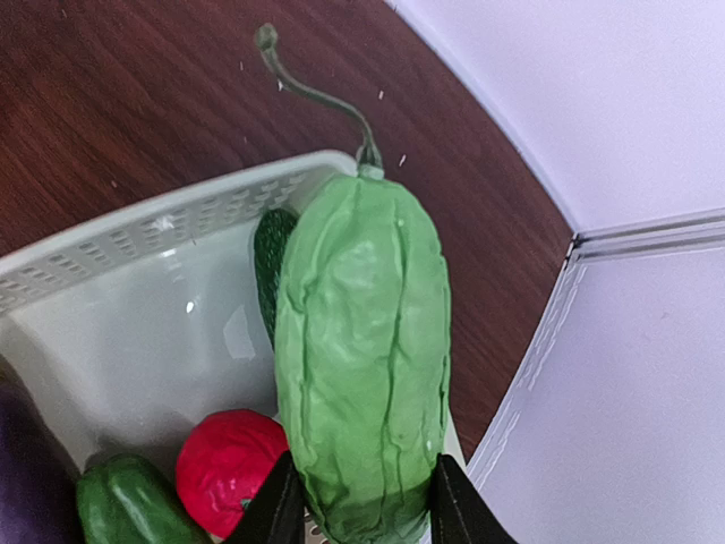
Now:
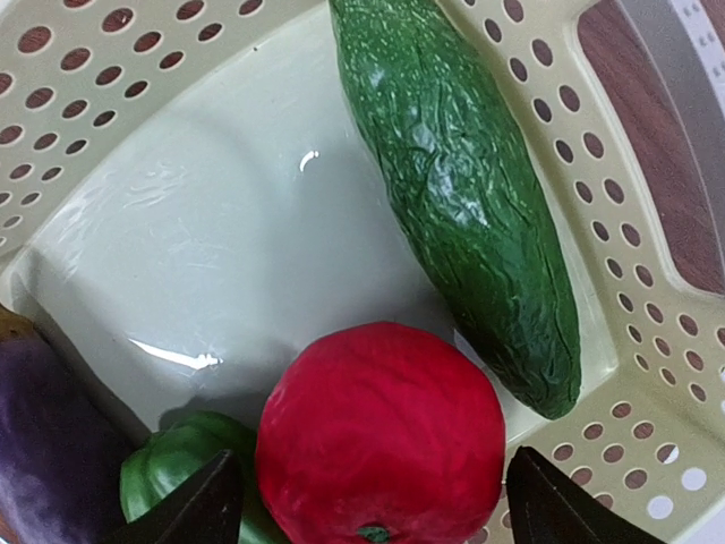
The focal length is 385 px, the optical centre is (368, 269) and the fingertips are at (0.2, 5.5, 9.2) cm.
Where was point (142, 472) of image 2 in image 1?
[103, 480]
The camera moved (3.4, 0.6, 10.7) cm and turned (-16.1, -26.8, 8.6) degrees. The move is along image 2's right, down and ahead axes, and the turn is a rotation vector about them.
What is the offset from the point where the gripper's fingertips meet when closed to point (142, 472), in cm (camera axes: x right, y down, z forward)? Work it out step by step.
Same point in image 1: (103, 480)
Lens distortion: too large to triangulate
Depth by eye ≈ 9.3 cm
Right of the camera ≈ -6.9 cm
Down from the camera ≈ 6.2 cm
Offset = (right, down, depth) − fingertips = (-6.9, 6.2, 9.3) − (0.2, 5.5, 9.2) = (-7.1, 0.7, 0.1) cm
Between the fingers? no
